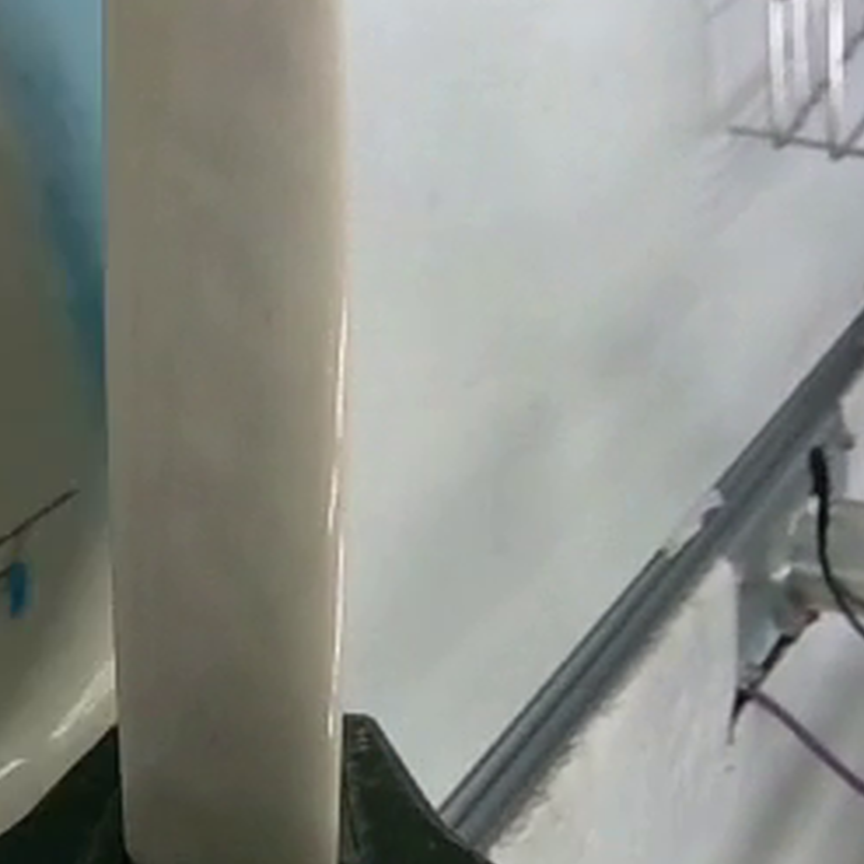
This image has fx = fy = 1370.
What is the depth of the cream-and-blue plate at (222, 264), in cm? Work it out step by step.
Physical span ≈ 1.5 cm
Edges: (110, 452), (341, 452)
Span in pixels = 341 - 110 = 231 px
Depth = focal length × physical span / span in pixels = 1370 × 1.5 / 231 = 8.9 cm
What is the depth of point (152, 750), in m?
0.097
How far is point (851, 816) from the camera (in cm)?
109.9
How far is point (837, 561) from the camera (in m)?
0.760
